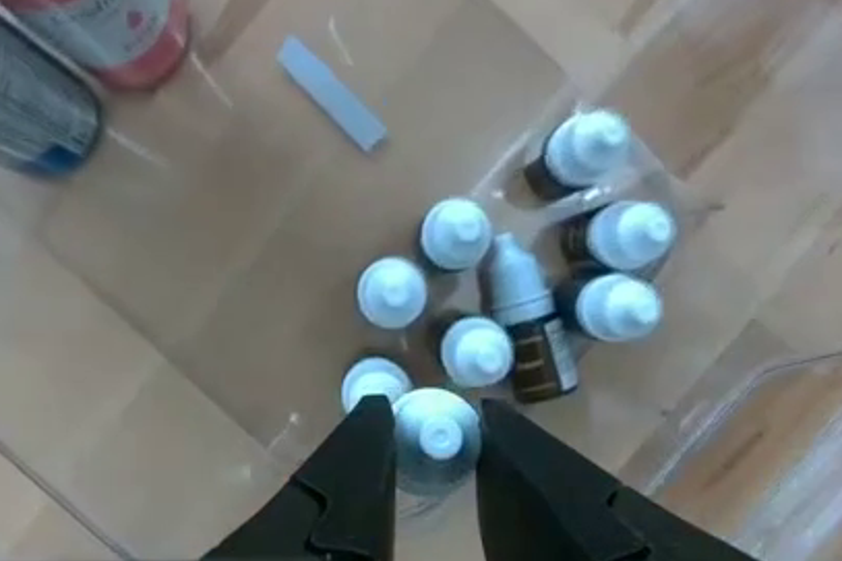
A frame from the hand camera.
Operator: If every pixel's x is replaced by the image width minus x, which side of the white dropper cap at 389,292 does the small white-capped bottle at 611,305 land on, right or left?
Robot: left
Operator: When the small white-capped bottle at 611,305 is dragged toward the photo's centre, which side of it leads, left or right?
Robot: left
